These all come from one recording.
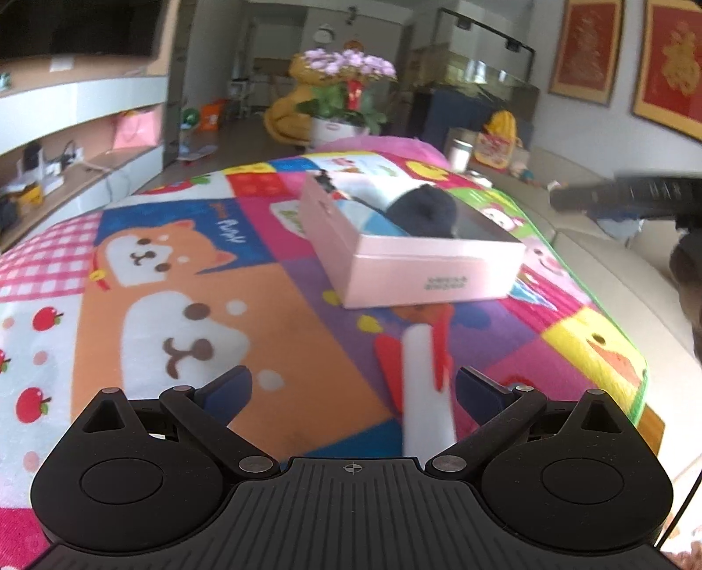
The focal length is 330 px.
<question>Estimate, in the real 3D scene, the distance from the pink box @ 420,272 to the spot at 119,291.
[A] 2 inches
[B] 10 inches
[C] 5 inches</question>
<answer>B</answer>
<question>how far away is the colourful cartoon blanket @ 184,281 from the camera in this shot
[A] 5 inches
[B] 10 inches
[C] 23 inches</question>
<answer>B</answer>
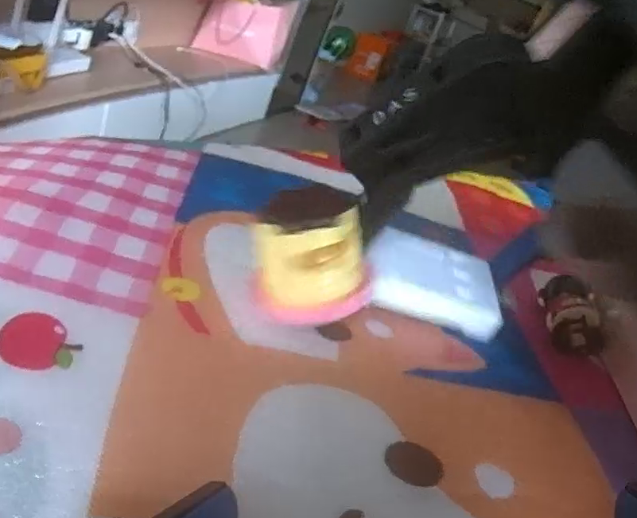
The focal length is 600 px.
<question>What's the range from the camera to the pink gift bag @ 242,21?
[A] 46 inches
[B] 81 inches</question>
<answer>B</answer>
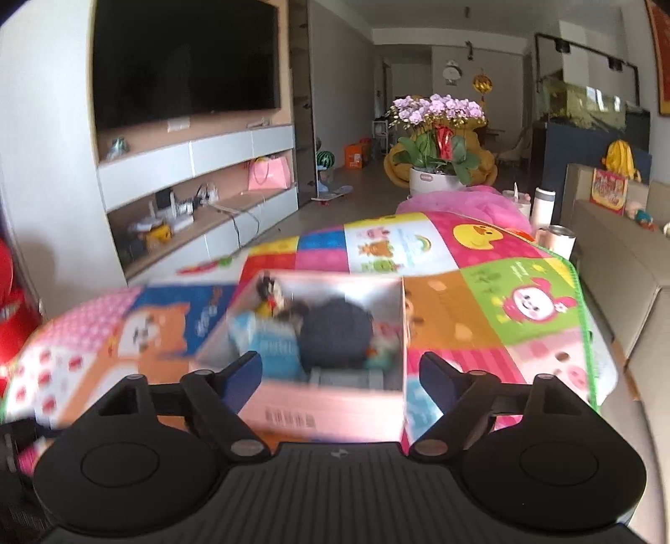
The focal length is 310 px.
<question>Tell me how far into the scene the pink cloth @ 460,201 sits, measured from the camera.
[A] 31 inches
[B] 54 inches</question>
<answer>A</answer>
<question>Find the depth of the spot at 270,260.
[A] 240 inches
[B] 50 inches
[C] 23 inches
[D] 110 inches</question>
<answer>C</answer>
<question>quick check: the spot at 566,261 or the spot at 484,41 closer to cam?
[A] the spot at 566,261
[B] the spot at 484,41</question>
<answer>A</answer>
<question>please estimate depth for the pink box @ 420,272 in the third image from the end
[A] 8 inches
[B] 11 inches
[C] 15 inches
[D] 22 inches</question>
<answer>B</answer>
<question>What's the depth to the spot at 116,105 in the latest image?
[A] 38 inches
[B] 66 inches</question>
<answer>A</answer>
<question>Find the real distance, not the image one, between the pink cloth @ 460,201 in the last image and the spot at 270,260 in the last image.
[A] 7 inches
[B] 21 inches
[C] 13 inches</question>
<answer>B</answer>
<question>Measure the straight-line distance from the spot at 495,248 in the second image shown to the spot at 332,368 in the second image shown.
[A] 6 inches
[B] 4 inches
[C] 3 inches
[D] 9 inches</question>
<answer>D</answer>
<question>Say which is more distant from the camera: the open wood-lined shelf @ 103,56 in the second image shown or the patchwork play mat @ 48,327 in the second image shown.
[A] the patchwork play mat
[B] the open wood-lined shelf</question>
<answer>B</answer>
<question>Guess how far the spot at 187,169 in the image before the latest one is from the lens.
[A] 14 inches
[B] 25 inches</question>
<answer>A</answer>
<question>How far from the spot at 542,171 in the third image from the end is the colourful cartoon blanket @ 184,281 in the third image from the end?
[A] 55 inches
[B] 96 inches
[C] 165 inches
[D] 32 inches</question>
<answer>B</answer>
